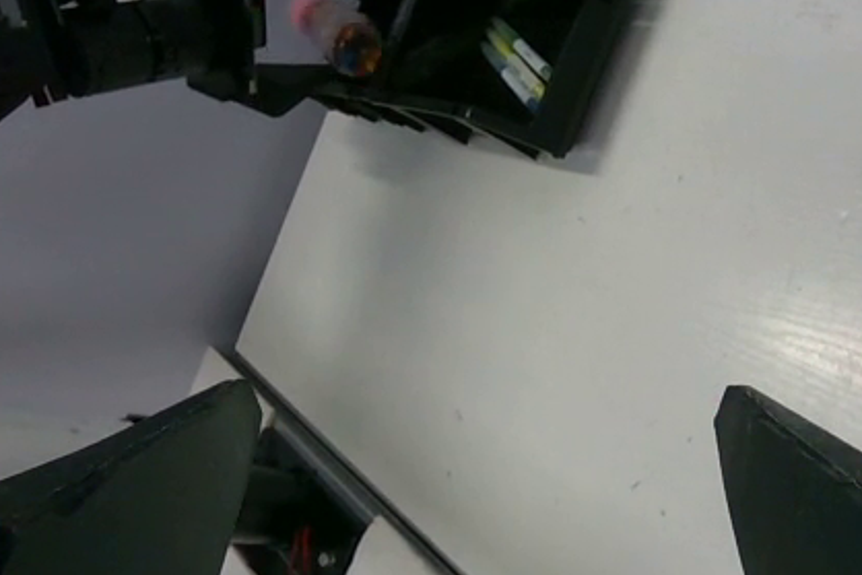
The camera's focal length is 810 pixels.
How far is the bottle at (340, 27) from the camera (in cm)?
64.5
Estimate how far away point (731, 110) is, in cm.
46.1
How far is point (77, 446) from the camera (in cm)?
53.7
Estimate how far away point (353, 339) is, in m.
0.692
